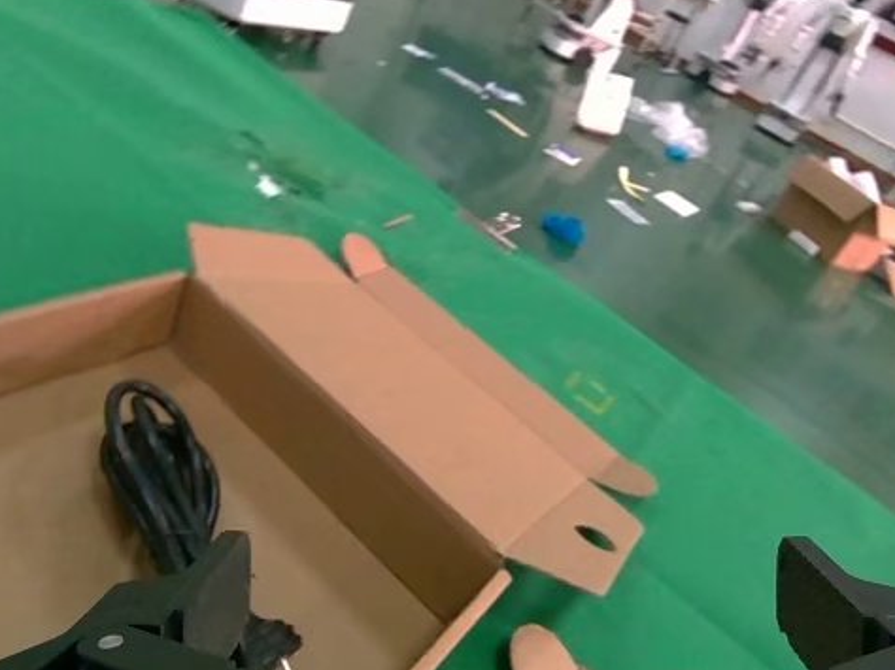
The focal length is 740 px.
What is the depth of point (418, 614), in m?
0.360
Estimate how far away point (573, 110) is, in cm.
430.7
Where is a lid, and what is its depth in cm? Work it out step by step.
Pixel: (523, 497)
Edges: (201, 227), (614, 575)
Size in pixels = √((614 - 201)² + (575 - 227)²) = 540 px
True size ≈ 32.1 cm
Depth = focal length · true size / size in pixels = 740 · 32.1 / 540 = 44.0 cm
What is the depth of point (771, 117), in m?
6.260
